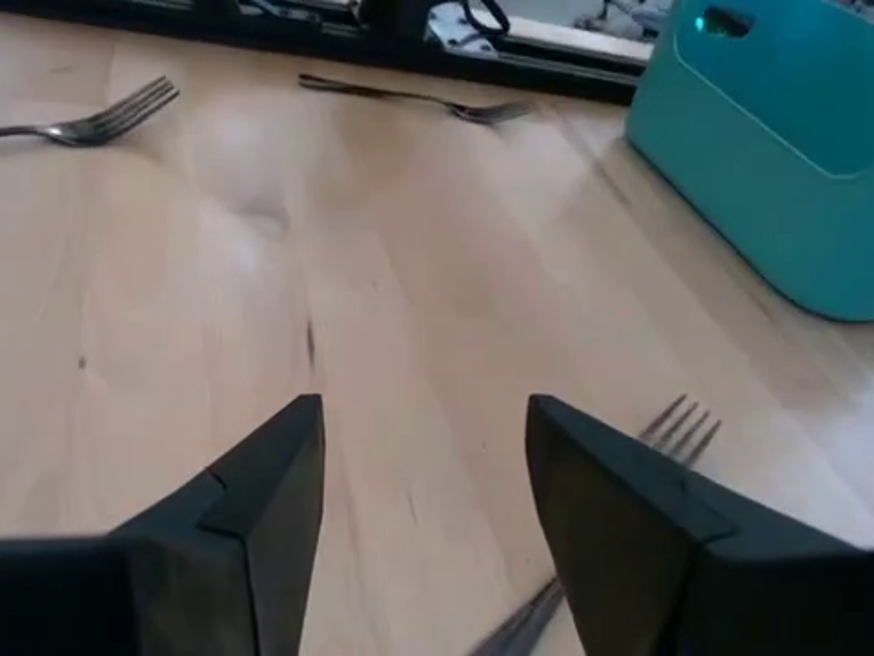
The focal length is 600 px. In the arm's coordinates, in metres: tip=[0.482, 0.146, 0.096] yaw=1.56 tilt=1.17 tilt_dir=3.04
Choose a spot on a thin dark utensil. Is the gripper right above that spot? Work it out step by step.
Thin dark utensil: pixel (534, 618)
Going straight down, the gripper lands at: (336, 628)
Offset right in the image ≈ 0.065 m
Offset up in the image ≈ 0.008 m
Image right, in the arm's axes = (cos(yaw), sin(yaw)) = (cos(1.56), sin(1.56)) = (0.011, 1.000)
Image up, in the arm's axes = (-sin(yaw), cos(yaw)) = (-1.000, 0.011)
Move = offset right × image right + offset up × image up = 0.065 × (0.011, 1.000) + 0.008 × (-1.000, 0.011) = (-0.007, 0.065) m
Target = tip + move = (0.482, 0.146) + (-0.007, 0.065) = (0.475, 0.211) m
Length of the move = √((-0.007)² + 0.065²) = 0.065 m
Lined up (within 0.02 m)? 0.065 ≥ 0.02, so no
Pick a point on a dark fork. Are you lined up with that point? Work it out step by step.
Dark fork: pixel (84, 133)
Going straight down, the gripper lands at: (336, 628)
Offset right in the image ≈ -0.148 m
Offset up in the image ≈ 0.233 m
Image right, in the arm's axes = (cos(yaw), sin(yaw)) = (cos(1.56), sin(1.56)) = (0.011, 1.000)
Image up, in the arm's axes = (-sin(yaw), cos(yaw)) = (-1.000, 0.011)
Move = offset right × image right + offset up × image up = -0.148 × (0.011, 1.000) + 0.233 × (-1.000, 0.011) = (-0.235, -0.145) m
Target = tip + move = (0.482, 0.146) + (-0.235, -0.145) = (0.247, 0.001) m
Length of the move = √((-0.235)² + (-0.145)²) = 0.276 m
Lined up (within 0.02 m)? 0.276 ≥ 0.02, so no
